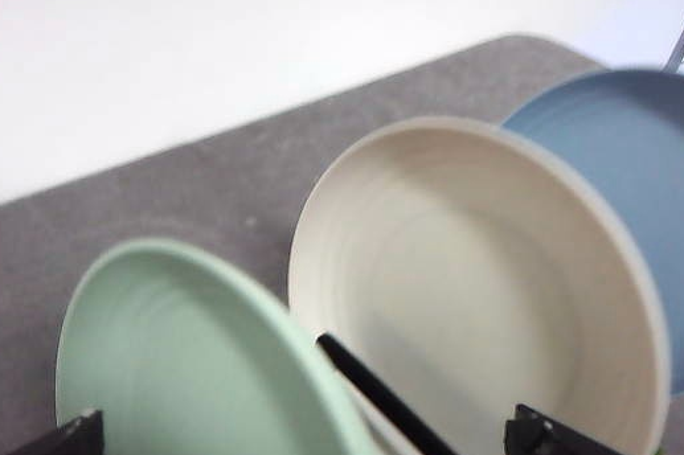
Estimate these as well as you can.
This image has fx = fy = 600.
1. The blue plate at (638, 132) sits on which side of the fingers, left or right?
right
2. remaining end effector advance to the blue plate? Answer in inches.
about 10.8 in
